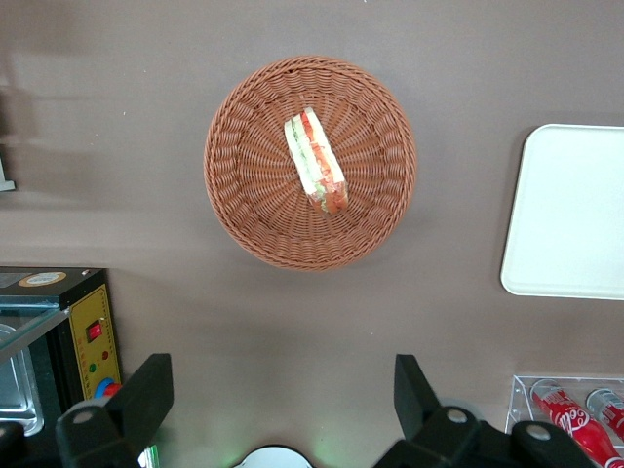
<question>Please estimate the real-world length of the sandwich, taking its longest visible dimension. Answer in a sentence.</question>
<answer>Along its longest axis, the sandwich measures 0.147 m.</answer>
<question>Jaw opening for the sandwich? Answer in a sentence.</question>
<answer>Measured across, the sandwich comes to 0.051 m.</answer>
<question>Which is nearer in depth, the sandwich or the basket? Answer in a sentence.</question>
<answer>Of the sandwich and the basket, nearest the camera position is the sandwich.</answer>
